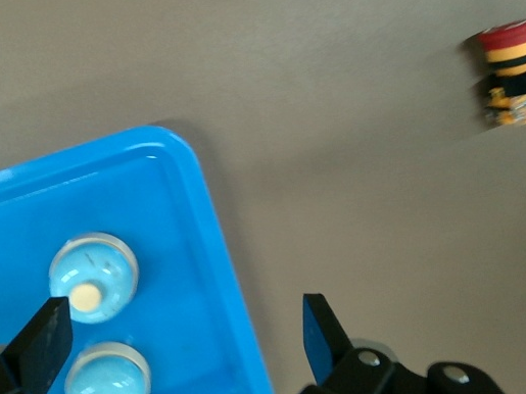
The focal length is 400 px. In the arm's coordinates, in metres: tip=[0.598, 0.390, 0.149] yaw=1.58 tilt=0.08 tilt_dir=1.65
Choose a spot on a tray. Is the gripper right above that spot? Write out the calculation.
Tray: pixel (191, 208)
Going straight down, the gripper lands at: (182, 214)
Error right in the image ≈ 0.006 m
Error up in the image ≈ 0.011 m
Image right, in the arm's axes = (cos(yaw), sin(yaw)) = (cos(1.58), sin(1.58)) = (-0.009, 1.000)
Image up, in the arm's axes = (-sin(yaw), cos(yaw)) = (-1.000, -0.009)
Move = error right × image right + error up × image up = 0.006 × (-0.009, 1.000) + 0.011 × (-1.000, -0.009) = (-0.011, 0.006) m
New position = tip + move = (0.598, 0.390) + (-0.011, 0.006) = (0.587, 0.396) m
Distance to move = √((-0.011)² + 0.006²) = 0.013 m
Lined up (within 0.02 m)? 0.013 < 0.02, so yes
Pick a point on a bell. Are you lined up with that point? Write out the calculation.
Bell: pixel (93, 276)
Going straight down, the gripper lands at: (182, 214)
Error right in the image ≈ -0.063 m
Error up in the image ≈ -0.034 m
Image right, in the arm's axes = (cos(yaw), sin(yaw)) = (cos(1.58), sin(1.58)) = (-0.009, 1.000)
Image up, in the arm's axes = (-sin(yaw), cos(yaw)) = (-1.000, -0.009)
Move = error right × image right + error up × image up = -0.063 × (-0.009, 1.000) + (-0.034) × (-1.000, -0.009) = (0.035, -0.063) m
New position = tip + move = (0.598, 0.390) + (0.035, -0.063) = (0.633, 0.327) m
Distance to move = √(0.035² + (-0.063)²) = 0.072 m
Lined up (within 0.02 m)? 0.072 ≥ 0.02, so no
